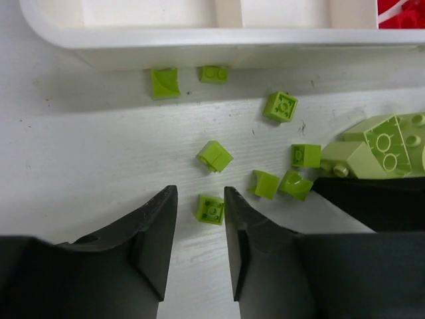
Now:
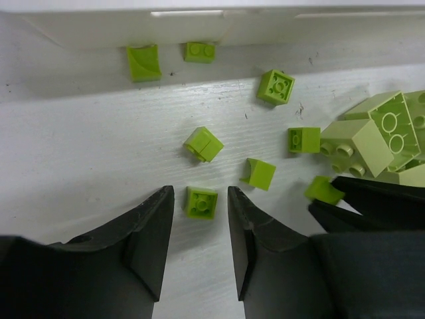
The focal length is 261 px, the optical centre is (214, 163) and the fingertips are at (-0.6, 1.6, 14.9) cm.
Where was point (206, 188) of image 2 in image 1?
[216, 196]
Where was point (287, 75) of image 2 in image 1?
[291, 96]
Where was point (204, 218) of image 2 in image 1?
[213, 223]
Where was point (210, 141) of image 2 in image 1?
[221, 153]
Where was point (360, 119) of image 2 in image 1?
[354, 141]
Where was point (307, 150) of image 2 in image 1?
[308, 165]
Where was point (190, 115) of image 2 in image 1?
[203, 129]
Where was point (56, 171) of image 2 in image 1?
[83, 176]
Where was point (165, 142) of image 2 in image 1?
[181, 153]
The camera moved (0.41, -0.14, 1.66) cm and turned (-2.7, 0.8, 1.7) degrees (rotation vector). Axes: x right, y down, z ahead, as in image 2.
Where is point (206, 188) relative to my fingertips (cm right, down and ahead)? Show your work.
Match in image 1: (216, 196)
Lens distortion: small
With the camera's turn undone = (216, 196) rotated by (2.7, -0.8, -1.7) degrees = (213, 184)
Parallax in x = 213 − 206 = 7 px, too small to triangulate
Depth by eye ≈ 16.0 cm
Right of the camera = (x − centre x) × depth ÷ focal length = (206 − 214) × 16.0 ÷ 261 = -0.5 cm
Down from the camera = (y − centre y) × depth ÷ focal length = (188 − 163) × 16.0 ÷ 261 = 1.5 cm
Offset = (right, down, depth) − fingertips = (-0.5, 1.5, 16.0) − (-0.6, 1.6, 14.9) = (0.1, -0.1, 1.1) cm
Between the fingers? maybe
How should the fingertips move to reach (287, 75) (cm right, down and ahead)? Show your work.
Match in image 1: (291, 96)
Lens distortion: small
With the camera's turn undone = (291, 96) rotated by (2.7, -0.8, -1.7) degrees = (286, 81)
Parallax in y = 81 − 75 = 6 px, too small to triangulate
Depth by eye ≈ 15.5 cm
Right of the camera = (x − centre x) × depth ÷ focal length = (287 − 214) × 15.5 ÷ 261 = 4.3 cm
Down from the camera = (y − centre y) × depth ÷ focal length = (75 − 163) × 15.5 ÷ 261 = -5.2 cm
Offset = (right, down, depth) − fingertips = (4.3, -5.2, 15.5) − (-0.6, 1.6, 14.9) = (4.9, -6.8, 0.6) cm
Between the fingers? no
